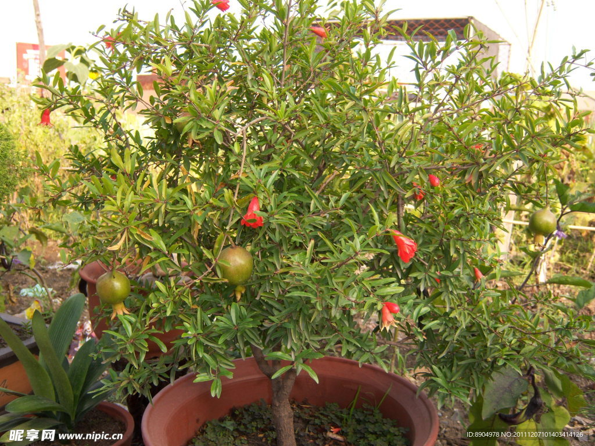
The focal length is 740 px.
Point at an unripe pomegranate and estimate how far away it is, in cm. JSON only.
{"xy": [236, 268], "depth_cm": 94.6}
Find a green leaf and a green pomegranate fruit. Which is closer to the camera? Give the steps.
Green leaf: at (52, 363), depth ≈ 122.1 cm
Green pomegranate fruit: at (114, 291), depth ≈ 97.2 cm
Compare the depths: 97.2 < 122.1
Closer: green pomegranate fruit
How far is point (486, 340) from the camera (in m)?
1.10
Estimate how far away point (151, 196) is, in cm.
94.9
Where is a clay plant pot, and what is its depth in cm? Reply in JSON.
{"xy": [101, 323], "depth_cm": 143.4}
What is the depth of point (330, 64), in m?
1.07
